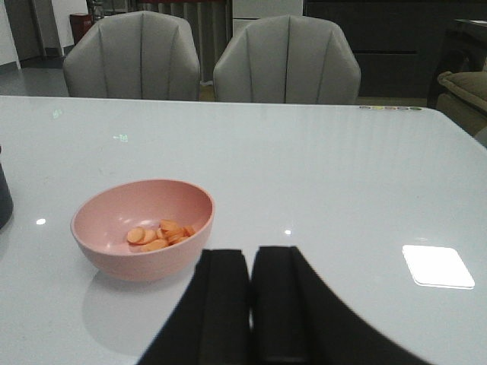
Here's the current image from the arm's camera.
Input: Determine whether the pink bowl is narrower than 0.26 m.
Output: yep
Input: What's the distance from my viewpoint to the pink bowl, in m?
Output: about 0.39 m
